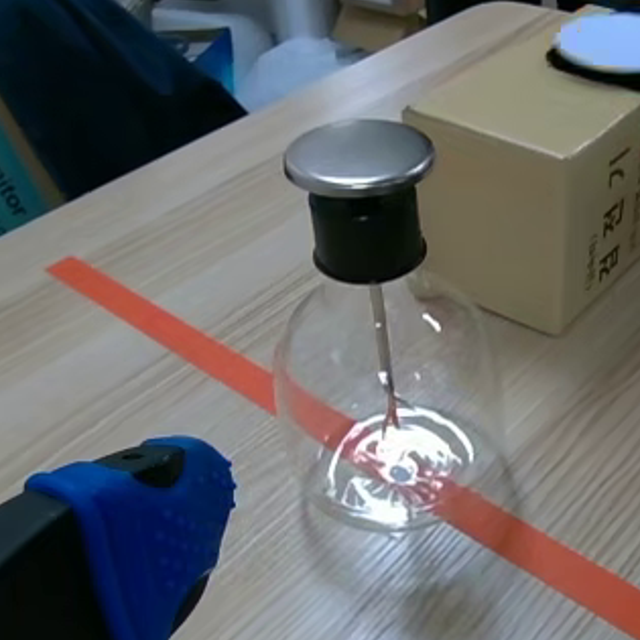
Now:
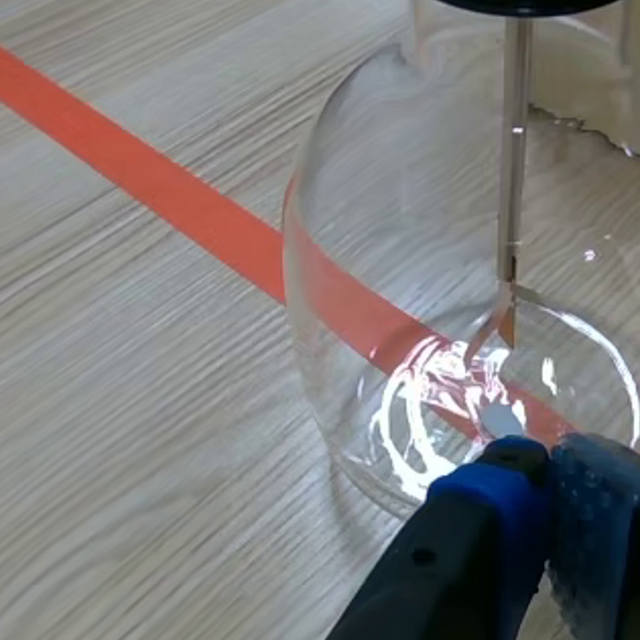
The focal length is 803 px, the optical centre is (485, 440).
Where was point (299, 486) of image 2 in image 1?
[284, 513]
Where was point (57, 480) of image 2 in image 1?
hidden
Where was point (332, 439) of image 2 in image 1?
[305, 485]
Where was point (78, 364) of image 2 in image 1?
hidden
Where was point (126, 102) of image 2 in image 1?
[175, 299]
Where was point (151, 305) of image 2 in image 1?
[196, 419]
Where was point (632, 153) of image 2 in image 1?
[429, 329]
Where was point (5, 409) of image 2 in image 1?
hidden
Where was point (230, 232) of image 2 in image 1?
[242, 375]
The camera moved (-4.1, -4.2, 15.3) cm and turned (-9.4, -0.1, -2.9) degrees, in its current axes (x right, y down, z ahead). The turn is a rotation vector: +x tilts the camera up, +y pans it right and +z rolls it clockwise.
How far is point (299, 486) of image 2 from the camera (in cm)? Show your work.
Same point in image 1: (284, 513)
Lens distortion: small
Corrected for the turn = (284, 513) rotated by (9.4, 0.1, 2.9) degrees = (285, 371)
Shift in y = 371 − 486 = -115 px
Pixels from centre = 371 − 440 = -69 px
Depth = (focal length × move down − pixels from centre × move ahead) / shift = (803 × (-4.2) − (-69) × 15.3) / (-115) = (-3372.6 − (-1055.7)) / (-115) = -2316.9 / (-115) = 20.1 cm
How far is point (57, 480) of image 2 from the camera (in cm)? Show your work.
Same point in image 1: hidden, so can't triangulate
Depth ≈ 20.0 cm
